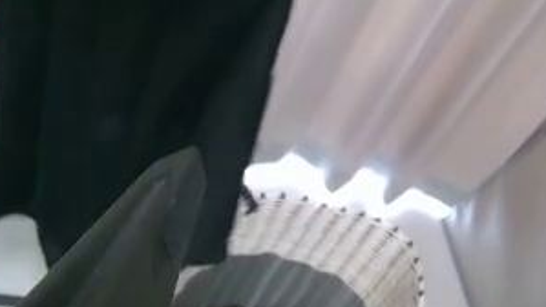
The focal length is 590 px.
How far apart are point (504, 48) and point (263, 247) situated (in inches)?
26.60

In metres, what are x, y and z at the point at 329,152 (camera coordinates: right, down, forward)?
(0.148, -0.001, 1.512)

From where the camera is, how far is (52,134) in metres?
0.585

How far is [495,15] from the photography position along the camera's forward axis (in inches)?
45.61

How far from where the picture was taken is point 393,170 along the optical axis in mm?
1535

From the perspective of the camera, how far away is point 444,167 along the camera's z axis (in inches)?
59.40

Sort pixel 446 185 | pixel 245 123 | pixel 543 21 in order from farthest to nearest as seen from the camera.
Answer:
pixel 446 185 → pixel 543 21 → pixel 245 123

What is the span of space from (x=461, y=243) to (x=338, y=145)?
0.454 meters

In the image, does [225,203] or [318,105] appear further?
[318,105]

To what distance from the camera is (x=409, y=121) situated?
1.402 meters

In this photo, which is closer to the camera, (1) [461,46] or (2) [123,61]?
(2) [123,61]

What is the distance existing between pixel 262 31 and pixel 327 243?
2.006ft

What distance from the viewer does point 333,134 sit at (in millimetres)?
1465

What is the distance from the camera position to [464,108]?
4.436ft

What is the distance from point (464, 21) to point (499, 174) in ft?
1.655

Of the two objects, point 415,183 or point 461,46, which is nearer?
point 461,46

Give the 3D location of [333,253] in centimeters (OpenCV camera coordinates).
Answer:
(10.2, 16.6, 97.5)

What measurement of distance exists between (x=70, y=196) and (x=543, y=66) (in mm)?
1017

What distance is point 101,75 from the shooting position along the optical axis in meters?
0.516

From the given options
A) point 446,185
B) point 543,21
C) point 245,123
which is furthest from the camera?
point 446,185

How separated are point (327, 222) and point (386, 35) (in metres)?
0.489

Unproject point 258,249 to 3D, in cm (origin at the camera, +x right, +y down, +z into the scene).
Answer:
(-2.1, 15.7, 97.5)

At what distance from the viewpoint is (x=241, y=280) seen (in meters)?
1.034
